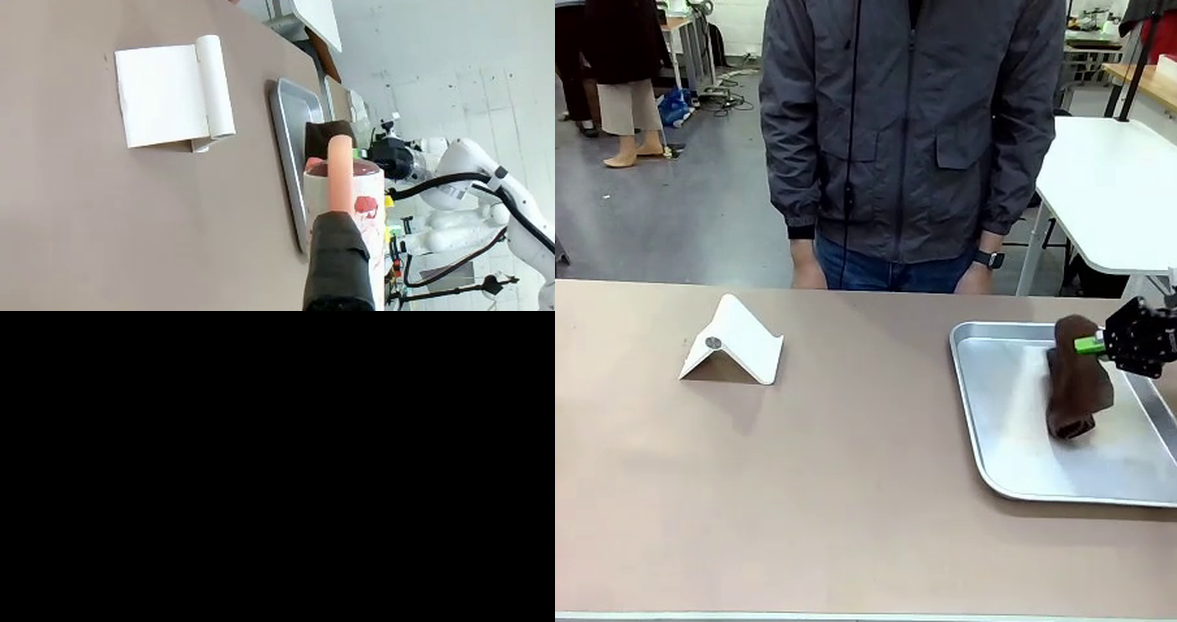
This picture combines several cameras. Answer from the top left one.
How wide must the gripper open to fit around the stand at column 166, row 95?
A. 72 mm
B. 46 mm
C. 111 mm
C.

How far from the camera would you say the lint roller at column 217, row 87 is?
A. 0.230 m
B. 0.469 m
B.

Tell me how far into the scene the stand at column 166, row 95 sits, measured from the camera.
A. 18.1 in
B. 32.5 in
A.

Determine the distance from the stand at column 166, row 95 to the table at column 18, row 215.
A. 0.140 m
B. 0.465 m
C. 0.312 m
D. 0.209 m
D.

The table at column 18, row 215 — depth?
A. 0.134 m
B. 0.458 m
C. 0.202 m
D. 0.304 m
D.

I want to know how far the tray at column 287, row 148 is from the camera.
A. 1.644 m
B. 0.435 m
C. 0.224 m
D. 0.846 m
D.

